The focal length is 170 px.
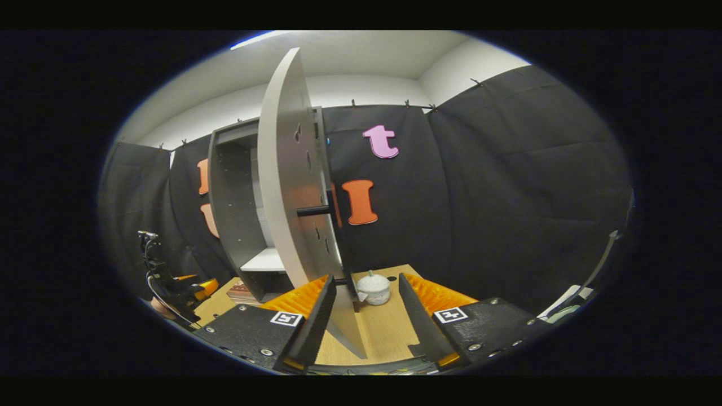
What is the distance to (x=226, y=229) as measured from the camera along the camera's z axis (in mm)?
484

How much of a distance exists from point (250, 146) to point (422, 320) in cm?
91.0

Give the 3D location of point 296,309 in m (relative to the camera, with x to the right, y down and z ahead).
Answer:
(-0.041, 0.067, 0.087)

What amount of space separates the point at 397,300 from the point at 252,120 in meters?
1.015

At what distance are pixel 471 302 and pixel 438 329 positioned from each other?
4.1 centimetres

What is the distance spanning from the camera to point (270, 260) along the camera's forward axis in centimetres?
63.0

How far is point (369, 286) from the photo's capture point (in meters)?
0.597

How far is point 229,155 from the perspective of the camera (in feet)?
1.587

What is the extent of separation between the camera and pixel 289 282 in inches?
30.39

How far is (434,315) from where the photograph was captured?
0.070m

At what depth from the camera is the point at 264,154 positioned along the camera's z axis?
0.103 metres

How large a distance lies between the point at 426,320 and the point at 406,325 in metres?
0.555

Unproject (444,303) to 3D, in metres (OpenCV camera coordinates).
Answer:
(0.054, 0.064, 0.086)

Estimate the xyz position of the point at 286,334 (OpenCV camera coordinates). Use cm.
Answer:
(-3.5, 6.2, 5.2)

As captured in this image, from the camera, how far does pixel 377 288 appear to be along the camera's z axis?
585mm

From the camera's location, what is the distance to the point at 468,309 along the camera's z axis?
0.210 ft

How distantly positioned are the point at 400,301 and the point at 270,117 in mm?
750
